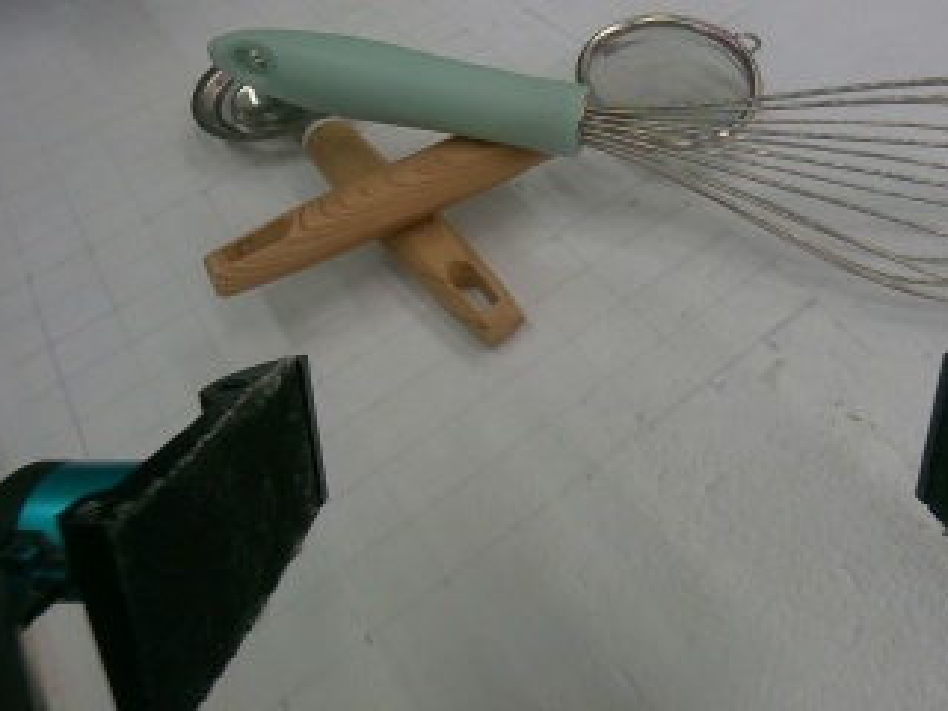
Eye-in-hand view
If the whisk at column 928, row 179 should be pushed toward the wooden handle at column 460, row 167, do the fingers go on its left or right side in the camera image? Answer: right
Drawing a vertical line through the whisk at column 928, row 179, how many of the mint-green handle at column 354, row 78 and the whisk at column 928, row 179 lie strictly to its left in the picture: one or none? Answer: one
